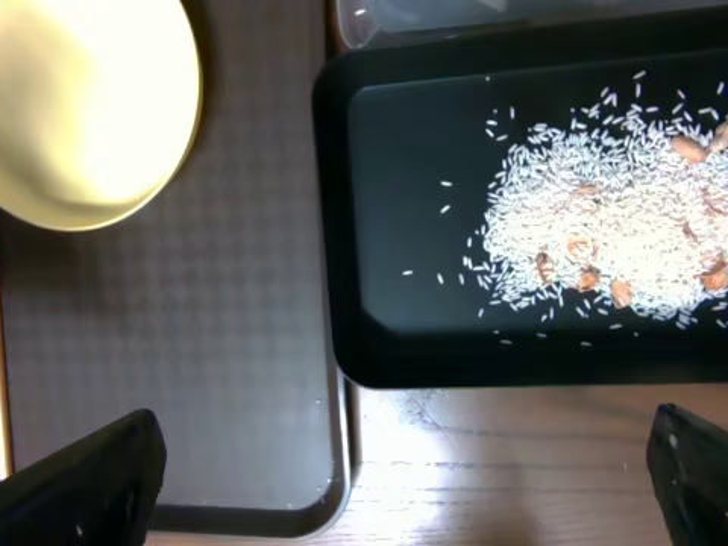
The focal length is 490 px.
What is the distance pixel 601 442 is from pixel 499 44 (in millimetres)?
245

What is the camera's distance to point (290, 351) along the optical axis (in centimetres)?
32.9

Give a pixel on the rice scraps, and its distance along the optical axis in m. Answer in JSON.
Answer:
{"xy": [613, 213], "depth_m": 0.275}

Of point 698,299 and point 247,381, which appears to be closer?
point 698,299

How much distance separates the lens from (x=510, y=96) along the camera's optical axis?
0.922ft

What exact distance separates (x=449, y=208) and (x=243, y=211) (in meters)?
0.133

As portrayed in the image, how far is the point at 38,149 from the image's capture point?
343 mm

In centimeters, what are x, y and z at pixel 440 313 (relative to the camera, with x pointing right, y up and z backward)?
(4.8, -2.5, -30.6)

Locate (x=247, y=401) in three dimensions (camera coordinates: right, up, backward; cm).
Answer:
(-7.8, -8.7, -34.1)

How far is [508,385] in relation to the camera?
10.76 inches

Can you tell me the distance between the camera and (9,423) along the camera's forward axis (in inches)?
15.05

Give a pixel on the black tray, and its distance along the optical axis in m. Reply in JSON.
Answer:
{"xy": [340, 181], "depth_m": 0.304}

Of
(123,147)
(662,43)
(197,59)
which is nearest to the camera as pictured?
(662,43)

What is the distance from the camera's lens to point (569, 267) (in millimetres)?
285

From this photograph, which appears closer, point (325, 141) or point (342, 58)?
point (342, 58)

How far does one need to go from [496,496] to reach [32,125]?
1.293ft

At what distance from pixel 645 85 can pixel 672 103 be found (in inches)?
0.72

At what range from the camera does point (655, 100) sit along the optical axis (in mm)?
265

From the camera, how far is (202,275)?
335 millimetres
